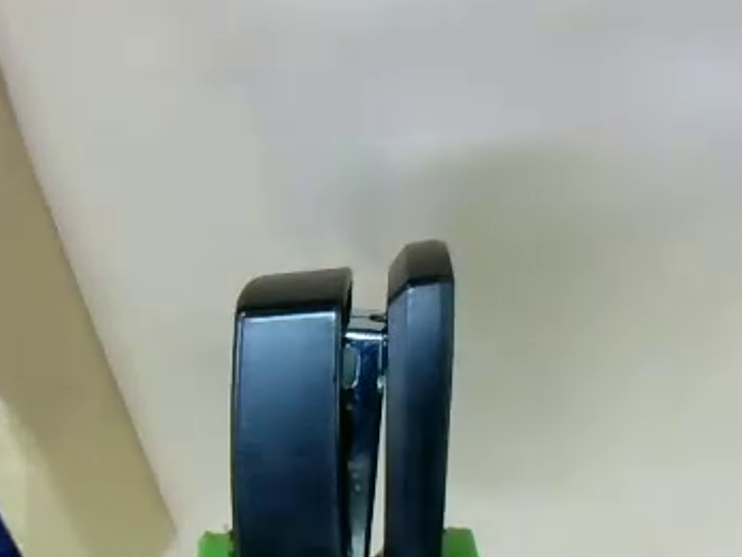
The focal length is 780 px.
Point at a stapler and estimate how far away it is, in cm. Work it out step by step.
Pixel: (340, 483)
Opposite edges: (234, 528), (441, 536)
Size in pixels = √((441 − 234)² + (536 − 528)²) = 207 px
Real size ≈ 3.3 cm
Distance from the camera = focal length × real size / size in pixels = 780 × 3.3 / 207 = 12.4 cm
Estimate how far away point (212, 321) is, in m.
0.282
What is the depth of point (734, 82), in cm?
19.4
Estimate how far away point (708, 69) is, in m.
0.194
